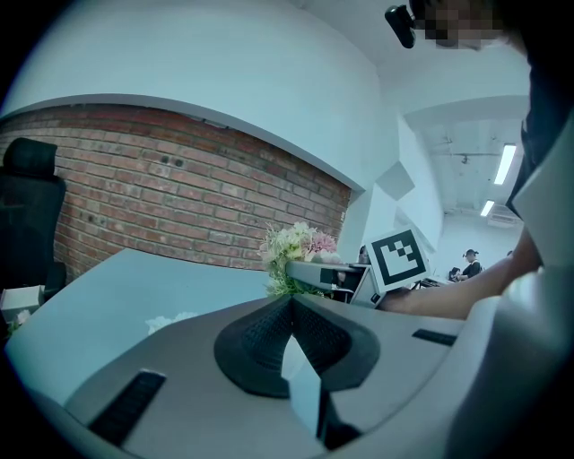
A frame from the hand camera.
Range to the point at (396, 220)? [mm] 1431
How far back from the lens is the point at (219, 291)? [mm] 434
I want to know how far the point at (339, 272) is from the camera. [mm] 168
